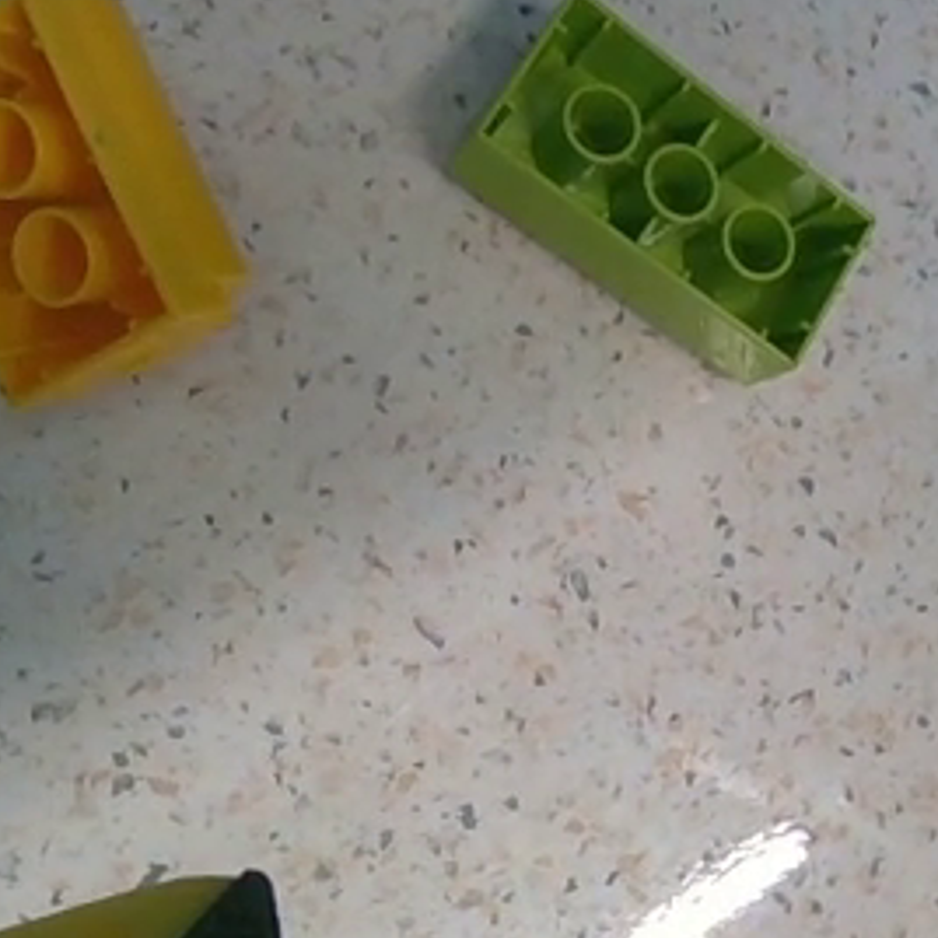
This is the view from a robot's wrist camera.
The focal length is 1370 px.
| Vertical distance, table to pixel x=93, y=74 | 0.032m. |
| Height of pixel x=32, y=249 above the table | 0.023m. |
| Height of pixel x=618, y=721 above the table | 0.000m. |
